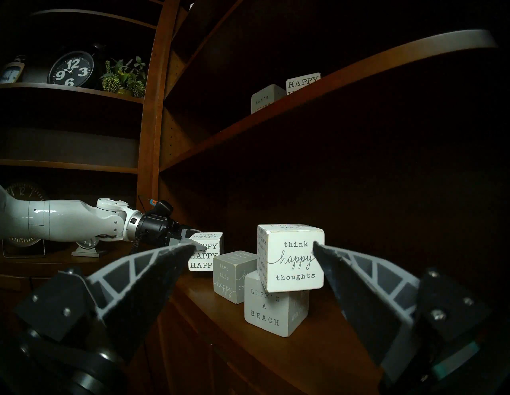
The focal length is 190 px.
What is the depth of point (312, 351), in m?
0.211
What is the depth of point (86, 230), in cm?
37.4
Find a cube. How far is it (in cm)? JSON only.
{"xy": [277, 313], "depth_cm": 25.3}
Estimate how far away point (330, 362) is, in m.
0.188
